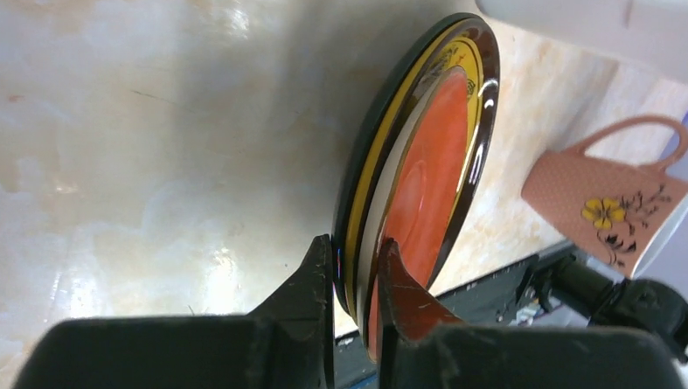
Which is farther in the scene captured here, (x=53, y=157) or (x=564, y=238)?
(x=564, y=238)

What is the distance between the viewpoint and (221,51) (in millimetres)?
129

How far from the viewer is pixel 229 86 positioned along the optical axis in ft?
0.447

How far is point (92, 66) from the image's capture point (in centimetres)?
11.0

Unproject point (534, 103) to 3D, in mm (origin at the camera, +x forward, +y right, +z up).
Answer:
(273, 140, 67)

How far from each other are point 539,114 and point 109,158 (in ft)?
0.929

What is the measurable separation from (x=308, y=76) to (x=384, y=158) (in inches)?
2.27

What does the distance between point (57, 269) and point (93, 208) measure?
25 millimetres

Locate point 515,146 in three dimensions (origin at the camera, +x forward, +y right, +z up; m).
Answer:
(0.286, 0.132, 0.037)

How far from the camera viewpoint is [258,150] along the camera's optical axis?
156 millimetres

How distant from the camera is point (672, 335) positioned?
3.1cm

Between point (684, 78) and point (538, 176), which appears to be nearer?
point (684, 78)

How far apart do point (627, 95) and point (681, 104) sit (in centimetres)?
24.3

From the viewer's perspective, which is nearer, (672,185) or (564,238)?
(672,185)

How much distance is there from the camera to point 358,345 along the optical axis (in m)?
0.285

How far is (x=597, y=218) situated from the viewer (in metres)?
0.274

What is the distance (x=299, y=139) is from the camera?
0.165 m
